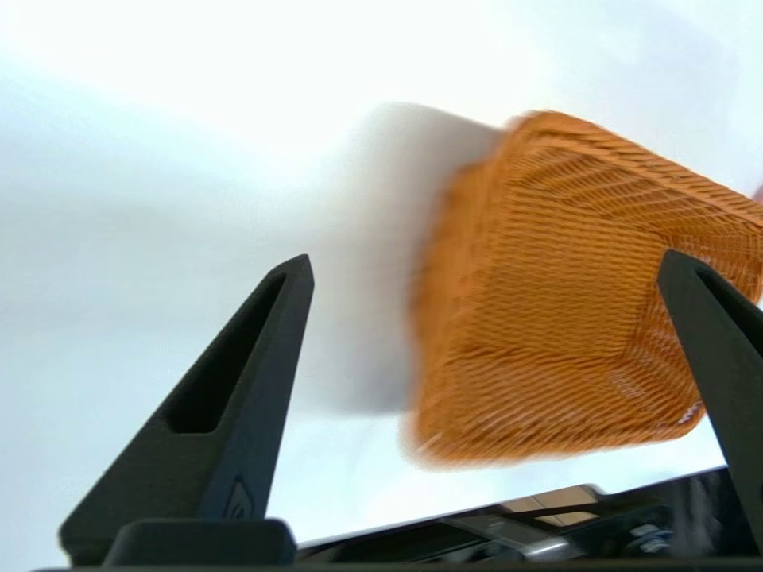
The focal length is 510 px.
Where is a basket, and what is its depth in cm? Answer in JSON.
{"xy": [583, 302], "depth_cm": 40.7}
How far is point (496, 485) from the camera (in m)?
0.453
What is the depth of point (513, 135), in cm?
23.1
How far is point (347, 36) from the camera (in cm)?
26.2
